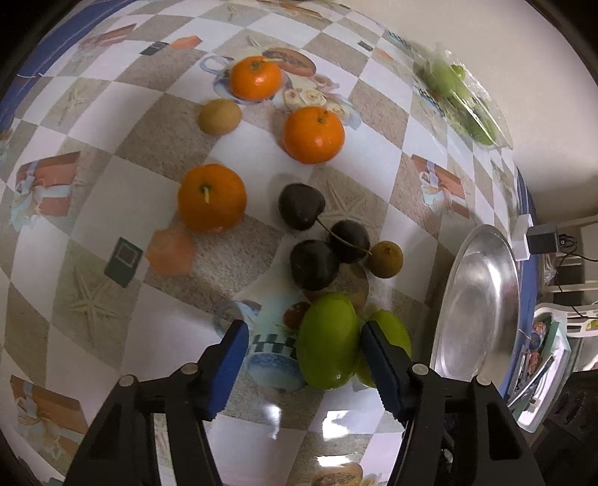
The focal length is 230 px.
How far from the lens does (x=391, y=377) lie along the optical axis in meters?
0.073

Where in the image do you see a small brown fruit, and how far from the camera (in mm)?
[385,258], 142 mm

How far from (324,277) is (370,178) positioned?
93mm

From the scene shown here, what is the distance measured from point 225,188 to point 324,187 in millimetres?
74

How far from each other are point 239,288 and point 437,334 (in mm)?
137

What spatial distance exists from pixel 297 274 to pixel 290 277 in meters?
0.014

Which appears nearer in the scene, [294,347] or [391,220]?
[294,347]

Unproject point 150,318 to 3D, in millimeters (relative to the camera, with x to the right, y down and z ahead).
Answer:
(-87, 31, 107)

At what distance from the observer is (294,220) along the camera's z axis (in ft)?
0.414

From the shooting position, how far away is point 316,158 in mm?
131

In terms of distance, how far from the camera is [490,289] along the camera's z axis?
225mm

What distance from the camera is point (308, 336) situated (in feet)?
0.383

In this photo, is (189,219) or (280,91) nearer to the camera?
(189,219)

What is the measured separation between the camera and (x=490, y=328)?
226 millimetres

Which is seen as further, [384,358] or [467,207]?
[467,207]

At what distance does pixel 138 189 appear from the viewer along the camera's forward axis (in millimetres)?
108

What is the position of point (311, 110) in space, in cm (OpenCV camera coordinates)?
(0.5, -9.3, 11.7)

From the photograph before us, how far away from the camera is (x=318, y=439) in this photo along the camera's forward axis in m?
0.136
